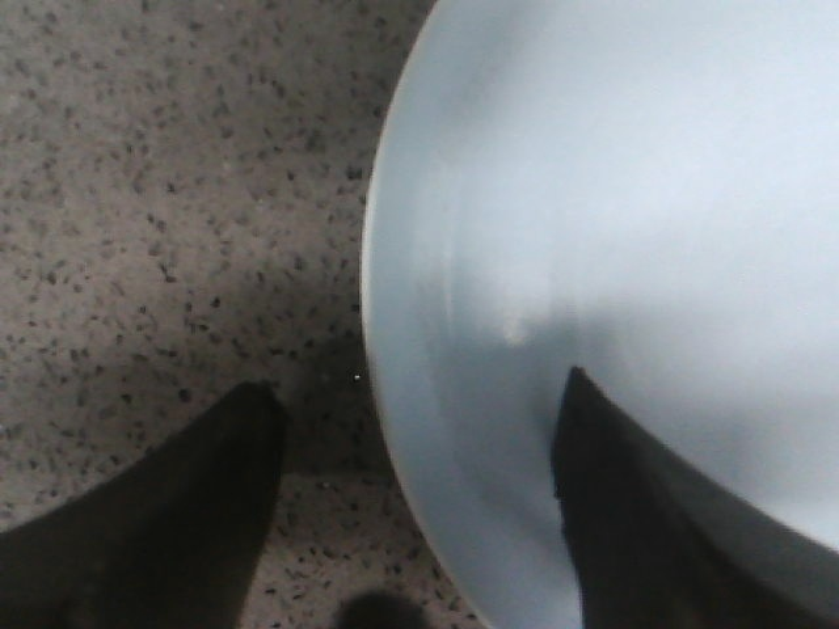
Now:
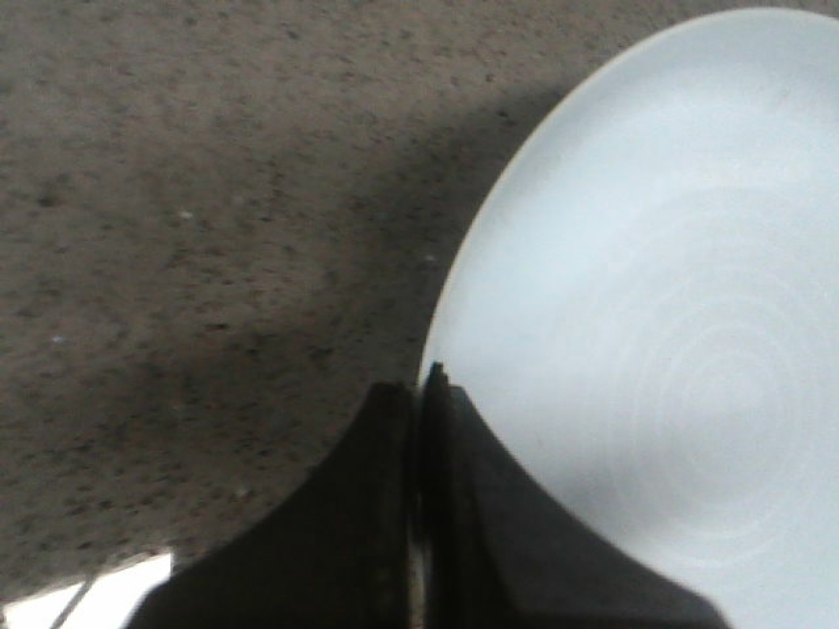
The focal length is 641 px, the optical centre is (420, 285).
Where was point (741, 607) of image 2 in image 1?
out of view
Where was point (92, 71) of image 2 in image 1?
out of view
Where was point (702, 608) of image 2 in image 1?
on the gripper
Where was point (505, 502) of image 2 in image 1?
on the gripper
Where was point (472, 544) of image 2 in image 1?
on the gripper
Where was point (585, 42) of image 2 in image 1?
out of view
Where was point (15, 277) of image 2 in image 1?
out of view
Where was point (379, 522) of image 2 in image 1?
on the gripper
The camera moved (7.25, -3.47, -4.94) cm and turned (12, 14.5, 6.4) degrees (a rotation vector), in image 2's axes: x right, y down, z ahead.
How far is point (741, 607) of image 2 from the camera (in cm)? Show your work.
In image 1: out of view, so can't triangulate
Depth ~ 17.9 cm
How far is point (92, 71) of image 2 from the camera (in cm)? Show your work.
In image 1: out of view, so can't triangulate
Depth ~ 19.4 cm
